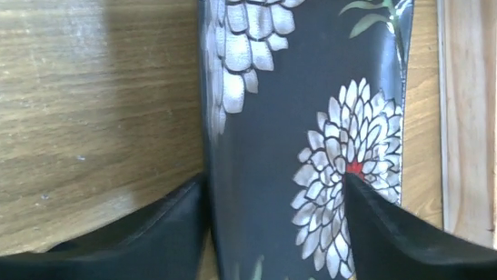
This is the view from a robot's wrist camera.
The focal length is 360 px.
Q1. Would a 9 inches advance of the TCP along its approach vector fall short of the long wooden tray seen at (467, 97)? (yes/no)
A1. No

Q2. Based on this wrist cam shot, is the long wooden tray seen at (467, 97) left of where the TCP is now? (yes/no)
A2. No

